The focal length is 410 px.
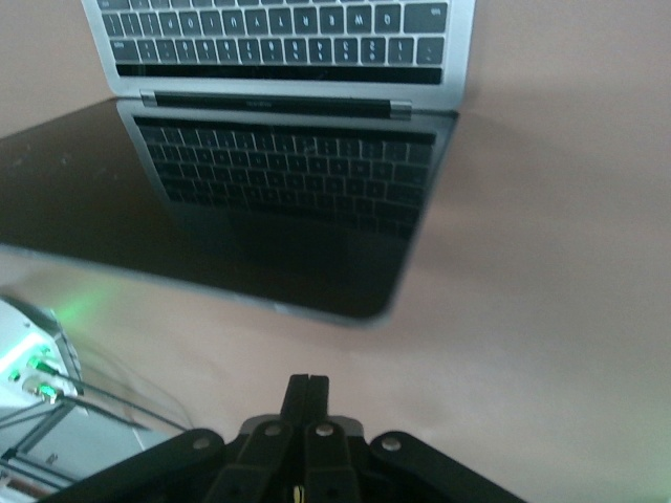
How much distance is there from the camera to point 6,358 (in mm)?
602

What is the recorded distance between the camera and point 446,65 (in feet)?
0.841

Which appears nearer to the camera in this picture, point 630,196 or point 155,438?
point 630,196

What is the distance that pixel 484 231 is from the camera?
0.315m

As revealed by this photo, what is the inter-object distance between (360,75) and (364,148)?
62 mm

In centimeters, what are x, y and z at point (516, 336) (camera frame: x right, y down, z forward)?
(15.7, 7.4, 35.6)

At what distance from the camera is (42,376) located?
25.46 inches

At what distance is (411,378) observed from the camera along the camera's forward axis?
0.428 metres

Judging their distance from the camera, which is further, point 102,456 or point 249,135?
point 102,456

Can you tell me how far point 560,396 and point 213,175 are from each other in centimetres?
35.9

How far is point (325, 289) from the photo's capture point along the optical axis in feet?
0.552

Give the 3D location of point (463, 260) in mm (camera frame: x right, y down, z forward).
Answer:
(104, 6, 334)

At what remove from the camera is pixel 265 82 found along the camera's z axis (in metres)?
0.304

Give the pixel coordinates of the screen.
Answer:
(211, 211)

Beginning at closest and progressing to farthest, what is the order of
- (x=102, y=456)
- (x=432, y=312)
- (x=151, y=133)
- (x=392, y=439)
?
1. (x=392, y=439)
2. (x=151, y=133)
3. (x=432, y=312)
4. (x=102, y=456)

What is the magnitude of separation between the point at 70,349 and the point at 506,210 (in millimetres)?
697

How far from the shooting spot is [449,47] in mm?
251

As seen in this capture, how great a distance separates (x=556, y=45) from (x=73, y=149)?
338mm
